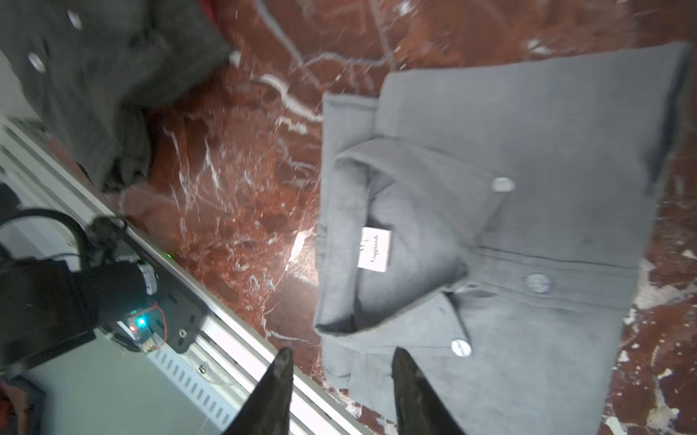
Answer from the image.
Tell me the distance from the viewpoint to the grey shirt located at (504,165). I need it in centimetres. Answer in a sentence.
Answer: The camera sees the grey shirt located at (504,165) at a depth of 16.8 centimeters.
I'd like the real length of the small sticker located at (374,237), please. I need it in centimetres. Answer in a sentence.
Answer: The object referred to as the small sticker located at (374,237) is roughly 3.3 centimeters long.
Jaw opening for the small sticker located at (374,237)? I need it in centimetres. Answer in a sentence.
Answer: The physical width of the small sticker located at (374,237) comes out to 2.3 centimeters.
